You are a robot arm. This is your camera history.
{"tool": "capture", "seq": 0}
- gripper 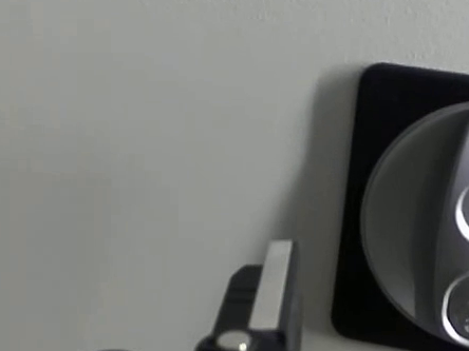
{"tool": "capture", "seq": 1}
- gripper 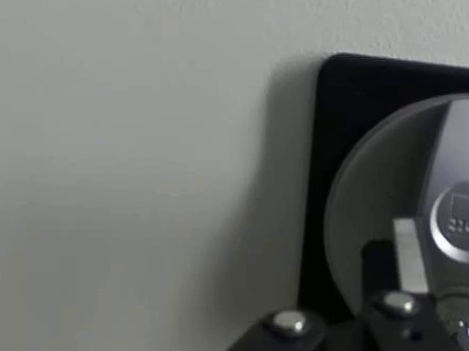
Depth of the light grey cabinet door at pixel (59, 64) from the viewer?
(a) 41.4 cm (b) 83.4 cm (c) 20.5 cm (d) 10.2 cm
(c) 20.5 cm

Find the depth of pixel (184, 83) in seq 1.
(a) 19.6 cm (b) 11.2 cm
(a) 19.6 cm

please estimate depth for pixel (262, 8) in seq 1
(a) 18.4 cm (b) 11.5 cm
(a) 18.4 cm

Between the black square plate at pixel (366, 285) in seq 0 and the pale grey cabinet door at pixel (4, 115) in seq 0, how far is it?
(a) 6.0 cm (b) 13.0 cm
(b) 13.0 cm

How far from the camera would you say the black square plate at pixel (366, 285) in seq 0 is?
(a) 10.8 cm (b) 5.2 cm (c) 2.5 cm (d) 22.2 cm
(d) 22.2 cm

